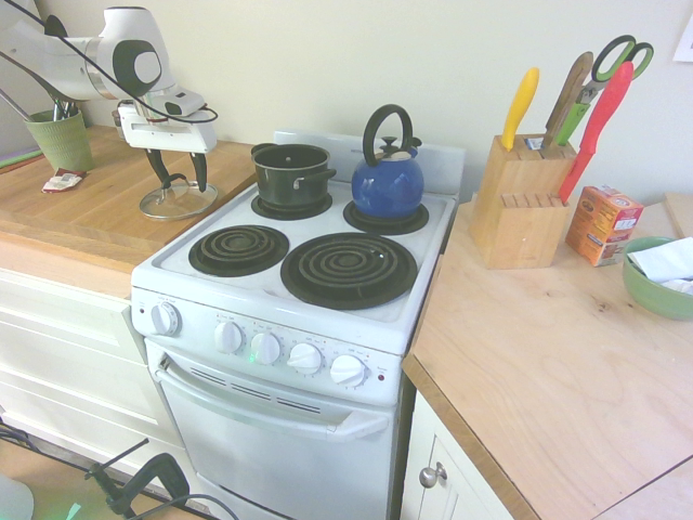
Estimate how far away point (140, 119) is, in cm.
83.7
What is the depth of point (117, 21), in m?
0.686
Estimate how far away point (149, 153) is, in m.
0.891
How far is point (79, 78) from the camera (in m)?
0.671
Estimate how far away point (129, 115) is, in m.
0.839
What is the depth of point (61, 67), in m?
0.666
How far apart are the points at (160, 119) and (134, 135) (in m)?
0.095
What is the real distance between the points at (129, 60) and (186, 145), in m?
0.198
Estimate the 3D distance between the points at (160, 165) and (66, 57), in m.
0.272
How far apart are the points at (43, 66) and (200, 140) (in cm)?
25.6
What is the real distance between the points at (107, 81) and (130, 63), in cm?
4.6
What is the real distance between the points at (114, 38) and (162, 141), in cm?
21.8
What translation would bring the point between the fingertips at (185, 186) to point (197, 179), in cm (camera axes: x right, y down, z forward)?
4.0, -0.9, -3.9
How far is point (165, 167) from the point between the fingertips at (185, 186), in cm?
5.8
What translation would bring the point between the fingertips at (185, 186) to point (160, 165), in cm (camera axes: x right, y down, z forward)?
-4.3, -4.1, -2.7
